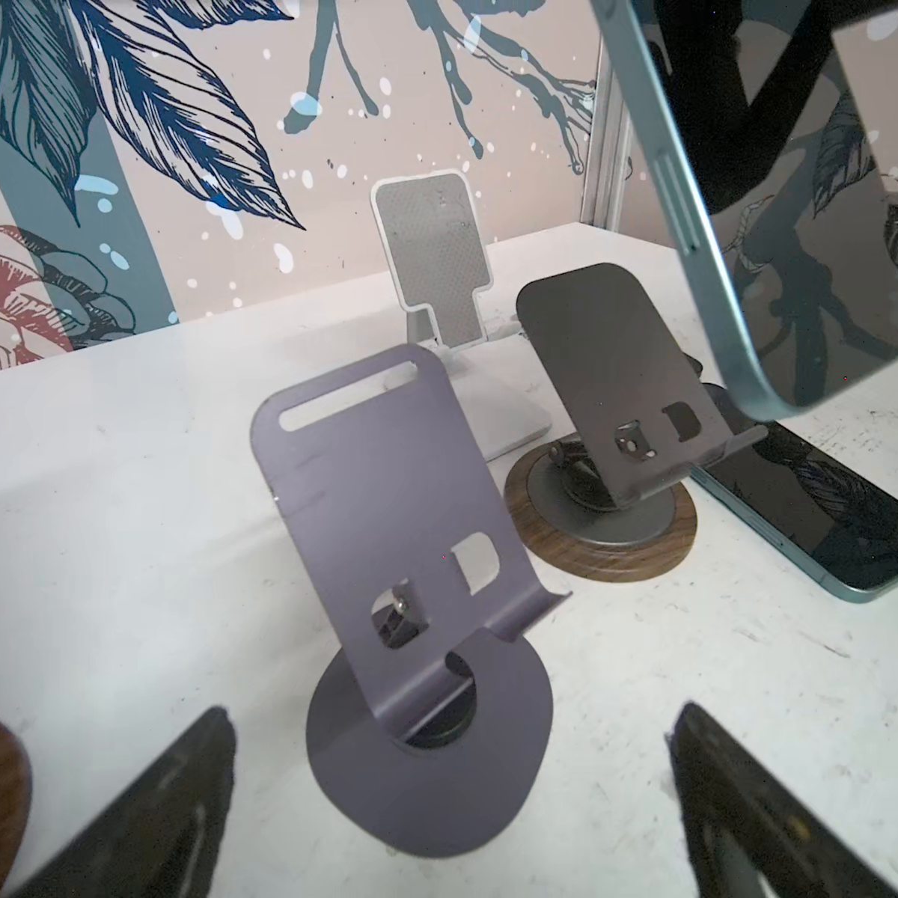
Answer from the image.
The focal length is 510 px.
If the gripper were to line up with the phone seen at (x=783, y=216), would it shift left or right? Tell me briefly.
The answer is right.
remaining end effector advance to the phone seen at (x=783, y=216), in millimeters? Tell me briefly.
41 millimeters more.
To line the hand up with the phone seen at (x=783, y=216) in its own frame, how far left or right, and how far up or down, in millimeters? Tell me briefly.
Shift 64 millimeters right and 80 millimeters up.
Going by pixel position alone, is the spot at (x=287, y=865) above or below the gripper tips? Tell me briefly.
The spot at (x=287, y=865) appears below the gripper tips in the picture.
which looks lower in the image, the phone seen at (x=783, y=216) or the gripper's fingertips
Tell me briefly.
The gripper's fingertips are lower in the image.
